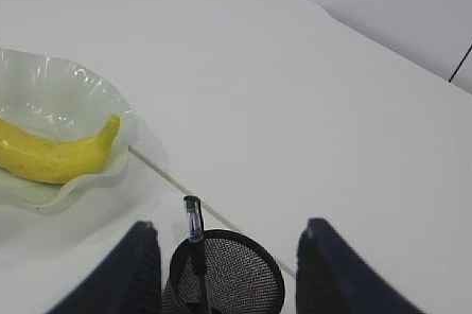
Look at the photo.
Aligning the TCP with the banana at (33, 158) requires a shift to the left.
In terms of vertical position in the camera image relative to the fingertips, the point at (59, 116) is further up.
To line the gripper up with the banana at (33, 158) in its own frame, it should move 177 mm to the left and 159 mm down.
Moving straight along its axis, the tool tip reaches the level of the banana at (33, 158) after 341 mm.
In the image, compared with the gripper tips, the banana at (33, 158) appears higher.
